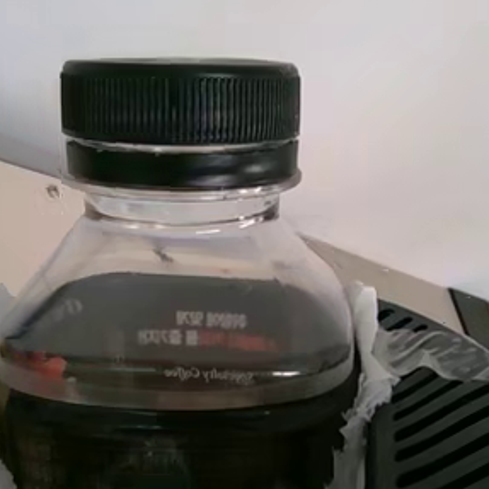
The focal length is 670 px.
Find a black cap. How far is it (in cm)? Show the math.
Position in the image: (154, 103)
Opposite edges: (180, 60), (180, 188)
Span in pixels = 188 − 60 = 128 px
Physical span ≈ 1.7 cm
Depth = focal length × physical span ÷ span in pixels = 670 × 1.7 ÷ 128 = 8.9 cm
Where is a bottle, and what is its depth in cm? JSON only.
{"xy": [169, 384], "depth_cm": 9.0}
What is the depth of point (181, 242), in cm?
10.0
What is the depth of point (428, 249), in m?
1.25
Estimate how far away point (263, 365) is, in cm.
9.2
